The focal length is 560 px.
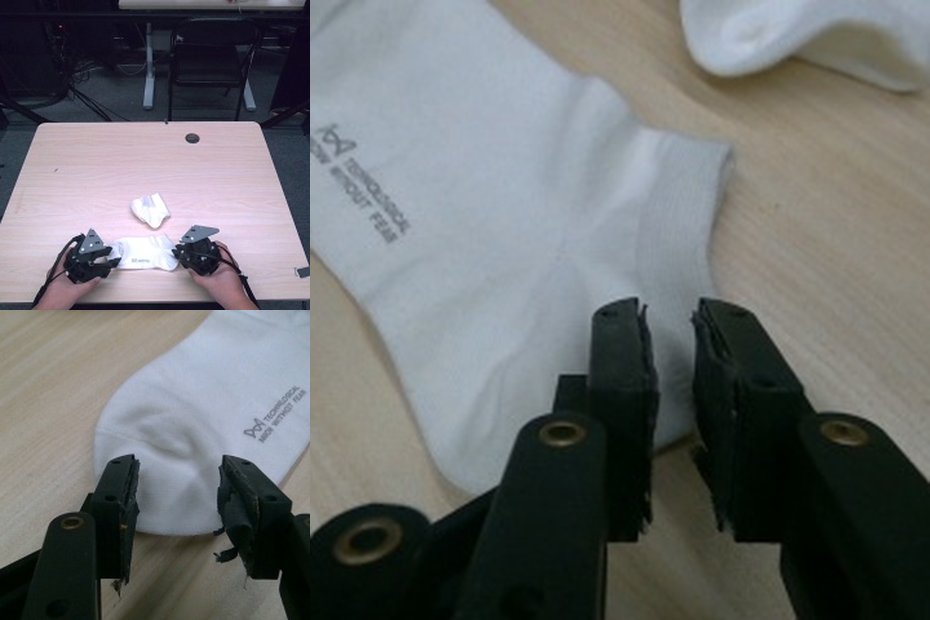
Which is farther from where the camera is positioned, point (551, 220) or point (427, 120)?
point (427, 120)

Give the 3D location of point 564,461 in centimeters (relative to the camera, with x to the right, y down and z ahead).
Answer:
(-0.6, 1.8, 6.5)

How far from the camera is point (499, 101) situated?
5.88 inches

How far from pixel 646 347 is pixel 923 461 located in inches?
2.57

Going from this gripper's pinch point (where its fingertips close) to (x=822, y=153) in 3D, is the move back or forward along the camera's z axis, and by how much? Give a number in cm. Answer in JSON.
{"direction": "forward", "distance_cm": 3.1}

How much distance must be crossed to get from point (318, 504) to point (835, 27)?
16.3 cm

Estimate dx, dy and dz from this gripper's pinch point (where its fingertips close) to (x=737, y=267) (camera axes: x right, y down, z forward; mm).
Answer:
(18, -18, 17)

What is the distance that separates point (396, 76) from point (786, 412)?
0.462 ft

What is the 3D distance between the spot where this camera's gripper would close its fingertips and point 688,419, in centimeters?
1.9

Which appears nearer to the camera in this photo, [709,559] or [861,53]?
[709,559]

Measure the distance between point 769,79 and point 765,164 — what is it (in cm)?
3.0

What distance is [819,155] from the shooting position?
14.3cm

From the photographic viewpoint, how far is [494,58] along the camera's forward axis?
15.5 cm

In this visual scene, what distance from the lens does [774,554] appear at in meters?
0.105

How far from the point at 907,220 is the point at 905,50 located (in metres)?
0.047

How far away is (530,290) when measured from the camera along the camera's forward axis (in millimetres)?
112

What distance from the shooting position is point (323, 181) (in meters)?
0.142

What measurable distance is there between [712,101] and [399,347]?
10.2cm

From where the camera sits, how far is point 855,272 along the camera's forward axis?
129 millimetres

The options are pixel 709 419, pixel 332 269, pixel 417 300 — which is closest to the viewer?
pixel 709 419

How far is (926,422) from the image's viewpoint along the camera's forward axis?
11.4 cm

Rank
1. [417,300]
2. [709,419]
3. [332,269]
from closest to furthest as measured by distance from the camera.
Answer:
1. [709,419]
2. [417,300]
3. [332,269]

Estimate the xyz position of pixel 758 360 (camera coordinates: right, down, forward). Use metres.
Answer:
(0.020, 0.007, 0.080)

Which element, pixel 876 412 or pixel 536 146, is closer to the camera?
pixel 876 412

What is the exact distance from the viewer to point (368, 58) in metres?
0.157

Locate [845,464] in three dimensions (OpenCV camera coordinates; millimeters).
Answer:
(26, 17, 63)

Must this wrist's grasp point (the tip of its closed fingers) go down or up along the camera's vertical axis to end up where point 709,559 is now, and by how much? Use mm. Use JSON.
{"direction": "down", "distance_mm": 38}
